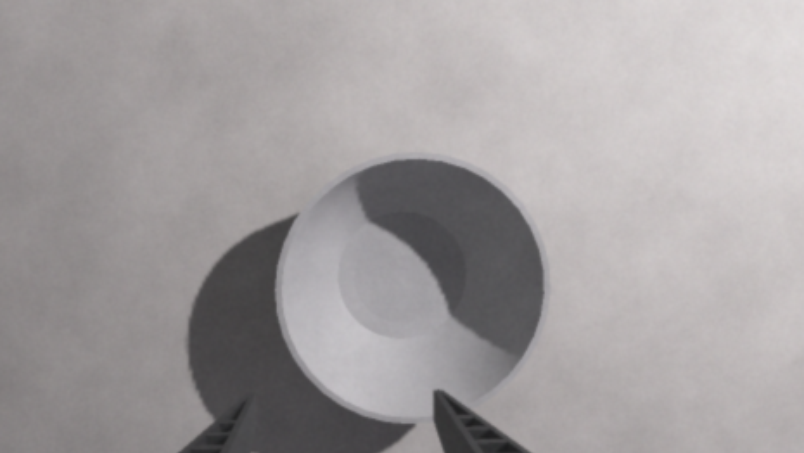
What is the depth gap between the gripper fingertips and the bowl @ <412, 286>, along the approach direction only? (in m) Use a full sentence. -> For the fingertips to be even with the bowl @ <412, 286>, the arm must advance 0.145 m.
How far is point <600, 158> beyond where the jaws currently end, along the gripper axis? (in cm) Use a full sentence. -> The along-axis distance from the fingertips to point <600, 158> works out to 15.1 cm.
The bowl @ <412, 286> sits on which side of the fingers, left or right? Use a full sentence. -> The side of the gripper that the bowl @ <412, 286> is on is the right.
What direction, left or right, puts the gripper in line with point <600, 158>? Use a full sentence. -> In the photo, point <600, 158> is found to the right of the gripper.
